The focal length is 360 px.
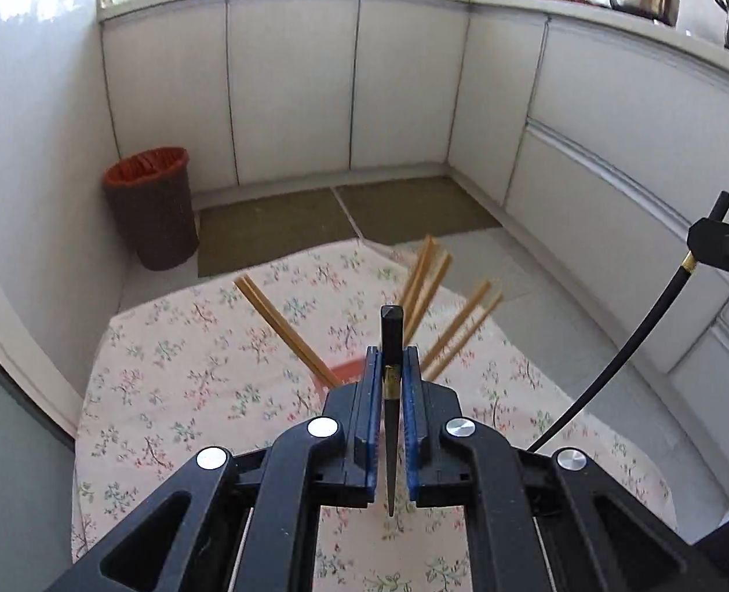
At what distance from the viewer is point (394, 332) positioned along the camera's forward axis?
4.75 inches

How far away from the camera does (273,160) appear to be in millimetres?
1126

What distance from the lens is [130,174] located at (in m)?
0.859

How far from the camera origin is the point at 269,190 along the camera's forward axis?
3.992ft

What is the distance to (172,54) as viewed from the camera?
753 millimetres

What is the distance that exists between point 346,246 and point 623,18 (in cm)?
78.2

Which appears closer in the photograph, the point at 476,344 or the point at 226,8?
the point at 476,344

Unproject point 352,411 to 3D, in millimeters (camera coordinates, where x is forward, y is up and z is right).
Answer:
(99, -33, -4)

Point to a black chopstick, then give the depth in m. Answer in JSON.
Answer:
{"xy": [392, 330], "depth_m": 0.120}

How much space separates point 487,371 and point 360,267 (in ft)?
0.837

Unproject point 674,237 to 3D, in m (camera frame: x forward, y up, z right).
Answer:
(0.531, 0.110, 0.644)

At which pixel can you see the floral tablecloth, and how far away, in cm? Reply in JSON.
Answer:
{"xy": [192, 368], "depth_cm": 42.8}

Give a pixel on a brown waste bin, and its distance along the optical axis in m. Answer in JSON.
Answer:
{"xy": [155, 208], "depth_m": 0.812}

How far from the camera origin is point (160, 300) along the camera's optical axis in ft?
1.655

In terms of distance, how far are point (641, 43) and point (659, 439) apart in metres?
0.908

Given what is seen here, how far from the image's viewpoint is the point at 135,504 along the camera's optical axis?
11.32 inches

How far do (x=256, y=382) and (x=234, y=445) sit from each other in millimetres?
89

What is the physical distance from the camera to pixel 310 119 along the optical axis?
106.4cm

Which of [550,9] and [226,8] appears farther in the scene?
[226,8]

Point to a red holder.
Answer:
[352,371]
